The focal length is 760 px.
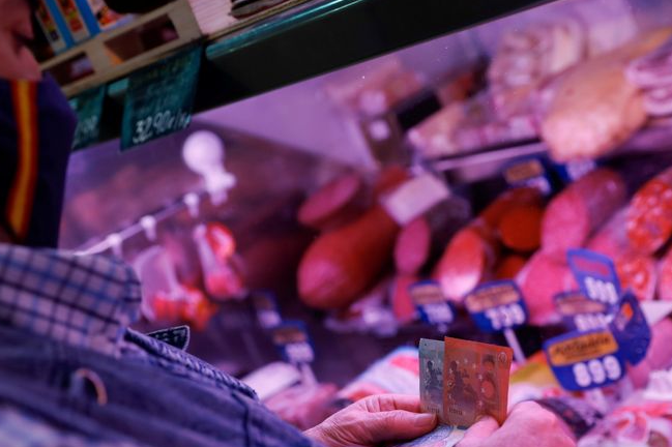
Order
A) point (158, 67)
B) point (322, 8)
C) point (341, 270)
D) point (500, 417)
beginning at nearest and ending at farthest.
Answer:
point (500, 417) → point (322, 8) → point (158, 67) → point (341, 270)

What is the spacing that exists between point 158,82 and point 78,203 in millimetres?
1288

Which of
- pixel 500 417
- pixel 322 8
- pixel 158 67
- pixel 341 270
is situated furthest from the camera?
pixel 341 270

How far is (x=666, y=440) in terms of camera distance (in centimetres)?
159

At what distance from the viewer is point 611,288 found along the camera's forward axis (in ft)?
5.79

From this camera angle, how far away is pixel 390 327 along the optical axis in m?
2.51

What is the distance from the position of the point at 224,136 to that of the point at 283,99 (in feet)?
1.26

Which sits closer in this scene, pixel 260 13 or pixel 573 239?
pixel 260 13

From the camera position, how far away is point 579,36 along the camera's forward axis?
2.54m

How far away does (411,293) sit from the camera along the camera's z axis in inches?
91.8

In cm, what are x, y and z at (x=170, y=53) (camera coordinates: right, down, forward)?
(-36, -37, 167)

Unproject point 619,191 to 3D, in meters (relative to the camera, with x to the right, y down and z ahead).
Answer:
(0.84, -0.09, 2.26)

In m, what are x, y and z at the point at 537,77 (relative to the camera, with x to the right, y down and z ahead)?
(0.66, -0.48, 2.51)

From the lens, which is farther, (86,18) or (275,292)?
(275,292)

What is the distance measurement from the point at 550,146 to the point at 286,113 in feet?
3.14

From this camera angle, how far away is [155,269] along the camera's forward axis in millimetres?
2890

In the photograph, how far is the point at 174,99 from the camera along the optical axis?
1556mm

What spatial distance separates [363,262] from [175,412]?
1.85 meters

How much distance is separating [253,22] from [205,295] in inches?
62.8

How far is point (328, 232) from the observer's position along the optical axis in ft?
9.14

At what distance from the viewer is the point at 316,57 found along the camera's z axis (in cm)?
139

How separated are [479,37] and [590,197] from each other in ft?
1.85
